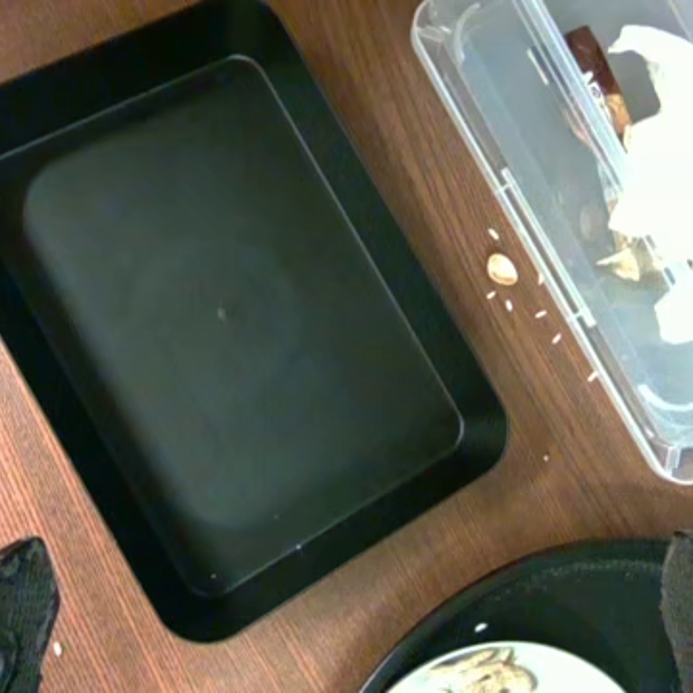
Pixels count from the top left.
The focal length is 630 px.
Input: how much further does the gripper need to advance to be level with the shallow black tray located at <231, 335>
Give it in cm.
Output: 22.8 centimetres.
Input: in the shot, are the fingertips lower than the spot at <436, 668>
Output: No.
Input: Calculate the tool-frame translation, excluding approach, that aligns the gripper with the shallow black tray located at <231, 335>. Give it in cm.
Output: 6.9 centimetres left, then 6.8 centimetres down.
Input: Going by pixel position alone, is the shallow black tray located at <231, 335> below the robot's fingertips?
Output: No.
